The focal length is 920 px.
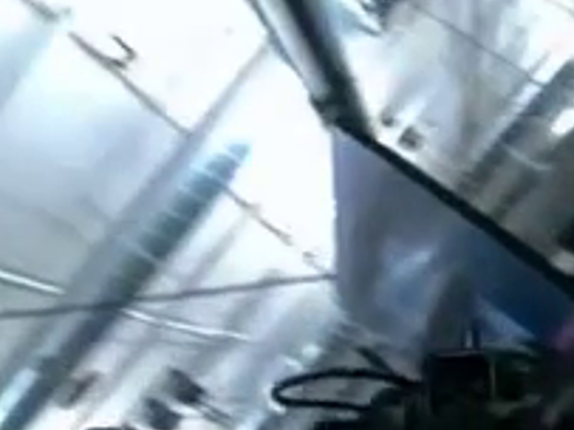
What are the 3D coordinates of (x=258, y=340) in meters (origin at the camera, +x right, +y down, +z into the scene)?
(-0.173, 0.743, 5.372)

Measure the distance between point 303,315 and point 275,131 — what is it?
4.574 feet

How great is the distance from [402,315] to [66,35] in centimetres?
229.0

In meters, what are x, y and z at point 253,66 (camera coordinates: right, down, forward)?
(-0.160, -0.648, 4.158)

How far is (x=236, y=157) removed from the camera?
4.249 metres

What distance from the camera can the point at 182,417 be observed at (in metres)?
5.259

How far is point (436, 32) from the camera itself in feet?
16.983

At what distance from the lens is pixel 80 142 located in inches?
152.39

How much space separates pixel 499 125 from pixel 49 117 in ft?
9.313

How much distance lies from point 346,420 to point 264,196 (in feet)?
14.515

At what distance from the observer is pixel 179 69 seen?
4075 millimetres

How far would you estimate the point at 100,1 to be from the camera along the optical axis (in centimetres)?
341.4

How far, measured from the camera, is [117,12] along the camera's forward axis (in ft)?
11.581

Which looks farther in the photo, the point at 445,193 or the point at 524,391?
the point at 445,193

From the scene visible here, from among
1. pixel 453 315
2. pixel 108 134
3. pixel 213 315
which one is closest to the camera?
pixel 453 315

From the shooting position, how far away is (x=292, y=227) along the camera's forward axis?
5.296 metres

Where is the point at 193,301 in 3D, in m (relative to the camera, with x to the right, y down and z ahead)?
(-0.528, 0.484, 5.096)

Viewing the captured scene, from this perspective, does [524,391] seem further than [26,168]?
No

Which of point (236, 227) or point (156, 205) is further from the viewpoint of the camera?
point (236, 227)

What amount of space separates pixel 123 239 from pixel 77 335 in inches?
18.72

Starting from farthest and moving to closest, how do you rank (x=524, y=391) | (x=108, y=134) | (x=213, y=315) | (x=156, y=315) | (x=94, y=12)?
(x=213, y=315) > (x=156, y=315) > (x=108, y=134) > (x=94, y=12) > (x=524, y=391)

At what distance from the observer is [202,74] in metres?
4.251

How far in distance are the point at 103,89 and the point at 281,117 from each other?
94.9 cm
